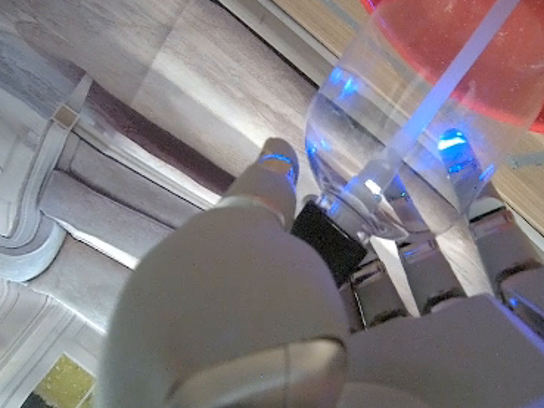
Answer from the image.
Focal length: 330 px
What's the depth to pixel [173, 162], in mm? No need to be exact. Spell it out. four hundred ninety-nine millimetres
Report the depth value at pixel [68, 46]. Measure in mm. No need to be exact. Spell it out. five hundred three millimetres
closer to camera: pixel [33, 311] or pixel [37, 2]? pixel [37, 2]
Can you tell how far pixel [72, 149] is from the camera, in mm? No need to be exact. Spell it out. five hundred eight millimetres
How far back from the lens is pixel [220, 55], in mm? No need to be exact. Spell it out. four hundred sixty-five millimetres
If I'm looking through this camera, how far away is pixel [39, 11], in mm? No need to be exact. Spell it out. five hundred eight millimetres
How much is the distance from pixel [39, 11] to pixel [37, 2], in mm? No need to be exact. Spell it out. ten millimetres
